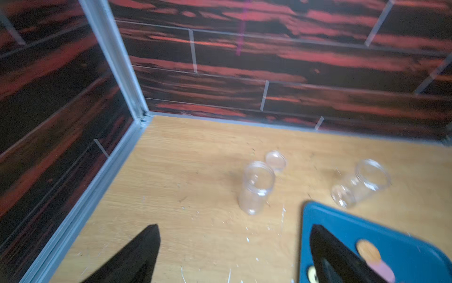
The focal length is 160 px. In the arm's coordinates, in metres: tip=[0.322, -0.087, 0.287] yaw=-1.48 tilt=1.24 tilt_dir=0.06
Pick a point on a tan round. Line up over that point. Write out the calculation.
Tan round: pixel (368, 251)
Going straight down, the gripper lands: below the picture
Error right in the picture ≈ 0.315 m
Error up in the picture ≈ 0.051 m
Picture right, in the arm's axes = (cos(yaw), sin(yaw)) = (cos(-1.48), sin(-1.48)) = (0.091, -0.996)
Picture up, in the arm's axes = (-sin(yaw), cos(yaw)) = (0.996, 0.091)
Move = error right × picture right + error up × picture up = 0.315 × (0.091, -0.996) + 0.051 × (0.996, 0.091) = (0.079, -0.309) m
Target = tip + move = (0.322, -0.087) + (0.079, -0.309) = (0.401, -0.396) m
Length of the move = √(0.079² + (-0.309)²) = 0.319 m
Lined up before the move (within 0.02 m)? 0.319 ≥ 0.02, so no
